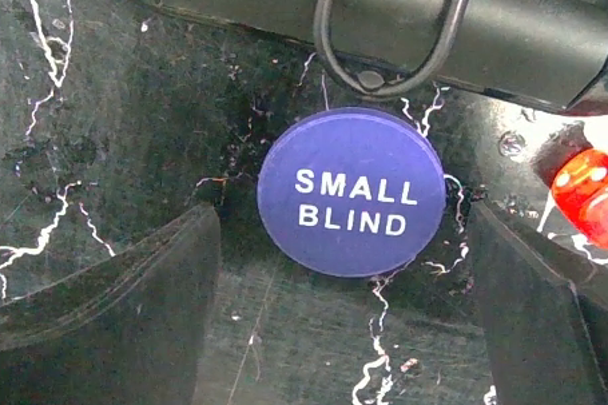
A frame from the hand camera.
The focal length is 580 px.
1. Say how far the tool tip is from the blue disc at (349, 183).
13 mm
